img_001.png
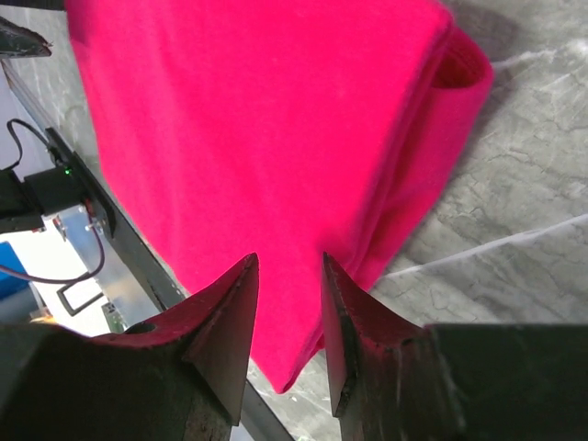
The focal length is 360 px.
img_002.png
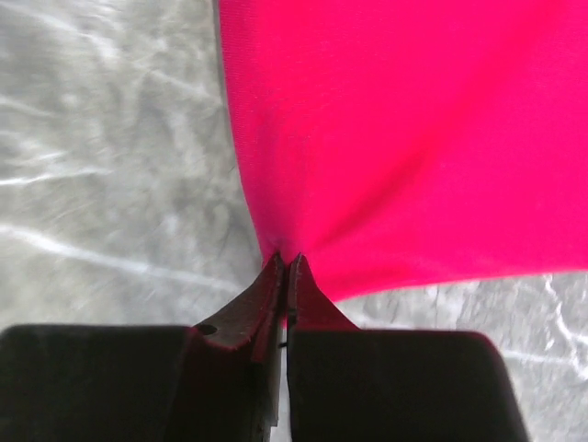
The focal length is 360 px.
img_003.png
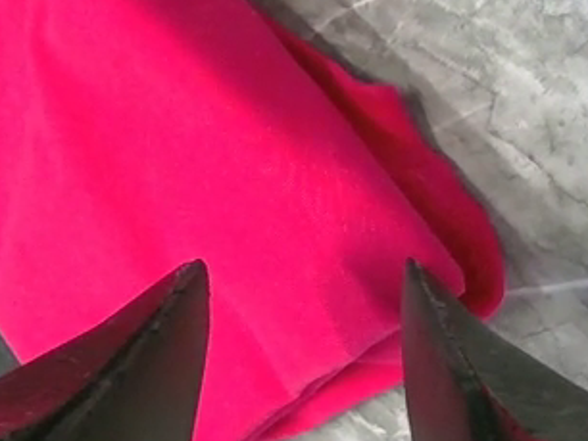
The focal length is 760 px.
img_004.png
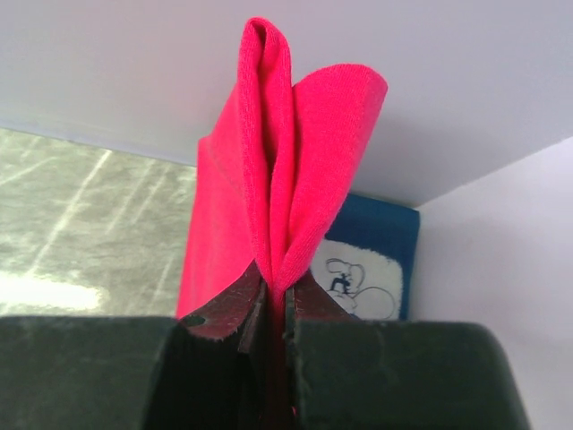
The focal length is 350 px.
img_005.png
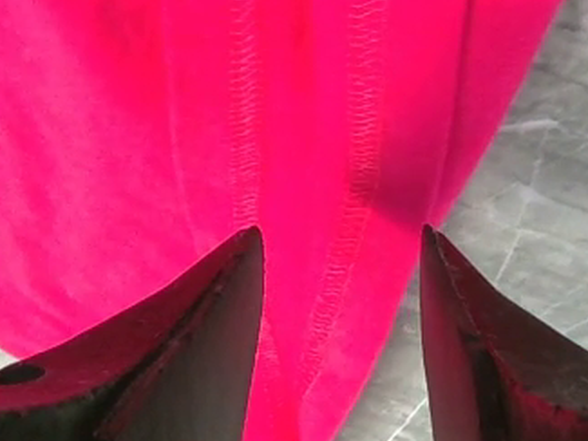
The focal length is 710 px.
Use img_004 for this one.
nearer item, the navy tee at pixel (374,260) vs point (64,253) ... point (64,253)
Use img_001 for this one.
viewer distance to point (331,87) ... 0.116 meters
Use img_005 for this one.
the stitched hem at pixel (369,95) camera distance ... 0.148 meters
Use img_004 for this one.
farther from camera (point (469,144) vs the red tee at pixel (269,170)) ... point (469,144)
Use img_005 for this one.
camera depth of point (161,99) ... 0.173 meters
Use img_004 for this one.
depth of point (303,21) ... 0.182 meters
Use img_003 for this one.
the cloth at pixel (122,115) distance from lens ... 0.196 meters
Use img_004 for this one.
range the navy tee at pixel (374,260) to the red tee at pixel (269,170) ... 0.301 meters
